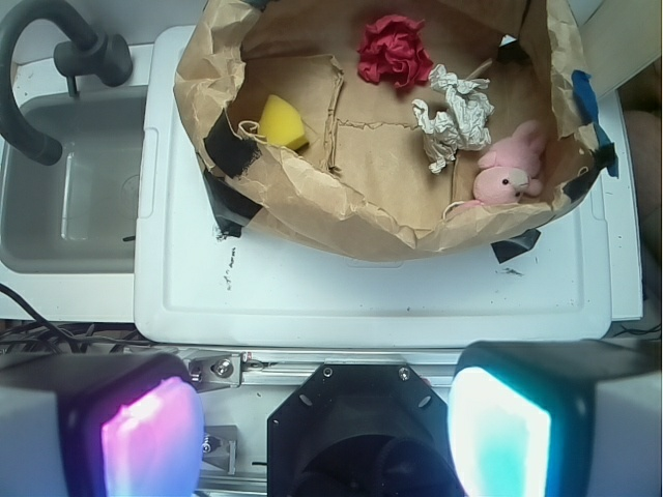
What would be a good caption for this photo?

A gripper's view of an open paper container holding a few colourful odds and ends.

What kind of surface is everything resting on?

a white countertop beside a grey sink

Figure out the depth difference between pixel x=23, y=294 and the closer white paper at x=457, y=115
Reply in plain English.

Pixel x=23, y=294 sits deeper in the scene than the white paper at x=457, y=115, by 7.5 cm.

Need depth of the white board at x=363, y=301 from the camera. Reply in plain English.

The range from the camera to the white board at x=363, y=301 is 28.5 cm.

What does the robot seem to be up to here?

It seems to be picking up or sorting small items by hand or gripper.

